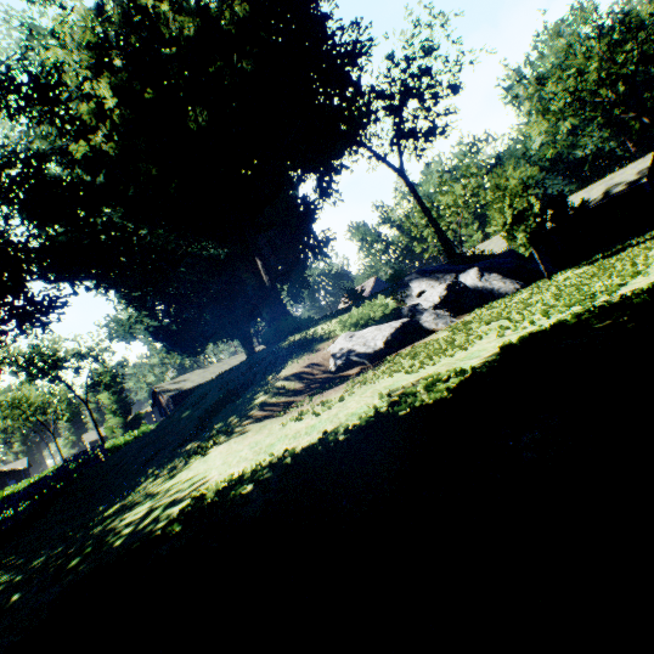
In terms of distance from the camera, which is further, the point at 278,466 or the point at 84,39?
the point at 84,39

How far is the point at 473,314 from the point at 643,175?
3131 centimetres

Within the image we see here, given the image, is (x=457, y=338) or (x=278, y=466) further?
(x=457, y=338)

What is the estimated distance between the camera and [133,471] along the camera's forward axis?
643 inches

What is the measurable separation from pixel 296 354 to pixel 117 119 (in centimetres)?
1645

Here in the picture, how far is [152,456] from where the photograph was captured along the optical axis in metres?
16.2

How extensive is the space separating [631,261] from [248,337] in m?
42.2

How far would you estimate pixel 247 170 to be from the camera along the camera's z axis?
27.3m

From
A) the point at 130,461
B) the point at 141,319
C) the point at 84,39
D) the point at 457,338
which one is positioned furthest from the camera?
the point at 141,319

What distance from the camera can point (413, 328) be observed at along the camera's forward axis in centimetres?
1514

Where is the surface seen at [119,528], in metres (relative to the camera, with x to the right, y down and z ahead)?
(-3.92, 3.80, 7.36)

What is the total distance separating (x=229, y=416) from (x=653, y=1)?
53.5 m

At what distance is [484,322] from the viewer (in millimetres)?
10766

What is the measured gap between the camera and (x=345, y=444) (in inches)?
206

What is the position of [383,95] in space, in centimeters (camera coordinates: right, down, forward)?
(442, -1812, 2981)

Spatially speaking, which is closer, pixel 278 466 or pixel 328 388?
pixel 278 466

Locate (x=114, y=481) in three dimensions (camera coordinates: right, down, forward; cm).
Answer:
(-938, 684, 1707)

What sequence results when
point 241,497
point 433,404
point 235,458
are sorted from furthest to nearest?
point 235,458 → point 241,497 → point 433,404

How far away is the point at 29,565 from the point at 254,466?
23.9 ft

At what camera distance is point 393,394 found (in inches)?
250

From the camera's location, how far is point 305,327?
920 inches

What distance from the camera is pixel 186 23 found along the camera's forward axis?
19.6 m

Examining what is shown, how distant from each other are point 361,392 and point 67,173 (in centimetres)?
2831
